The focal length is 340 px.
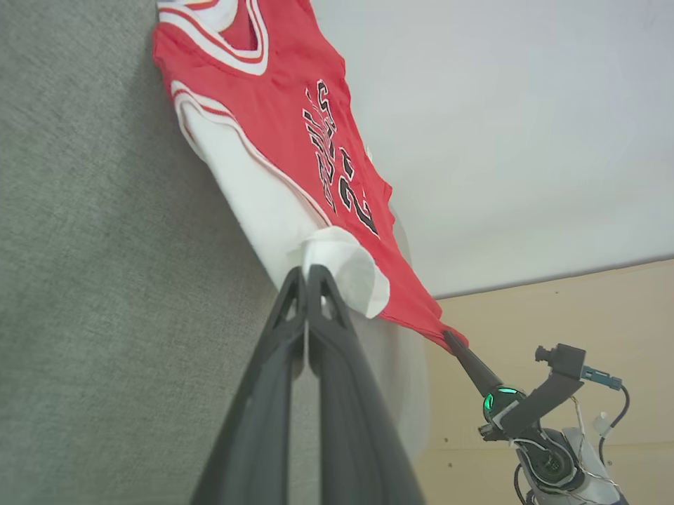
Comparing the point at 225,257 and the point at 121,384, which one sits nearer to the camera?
the point at 121,384

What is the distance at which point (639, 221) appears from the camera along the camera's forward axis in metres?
1.089

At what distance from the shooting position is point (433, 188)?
0.905 meters

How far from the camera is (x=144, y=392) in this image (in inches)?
6.06

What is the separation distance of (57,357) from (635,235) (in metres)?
1.482

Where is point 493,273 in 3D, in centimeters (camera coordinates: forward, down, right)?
(130.8, 7.8, 57.4)

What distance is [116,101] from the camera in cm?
16.4

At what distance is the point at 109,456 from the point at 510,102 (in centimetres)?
82.7

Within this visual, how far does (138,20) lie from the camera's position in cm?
18.6

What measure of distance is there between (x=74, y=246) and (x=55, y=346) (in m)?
0.042

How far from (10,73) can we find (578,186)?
111.2 cm

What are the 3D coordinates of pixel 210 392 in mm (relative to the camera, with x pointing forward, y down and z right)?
(192, 83, -74)

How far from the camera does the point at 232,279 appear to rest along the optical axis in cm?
22.2

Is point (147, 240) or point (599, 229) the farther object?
point (599, 229)

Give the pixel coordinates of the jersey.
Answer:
[288, 118]

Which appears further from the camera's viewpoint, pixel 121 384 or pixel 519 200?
pixel 519 200

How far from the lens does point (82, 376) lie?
0.423 ft

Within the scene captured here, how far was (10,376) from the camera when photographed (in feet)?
0.348
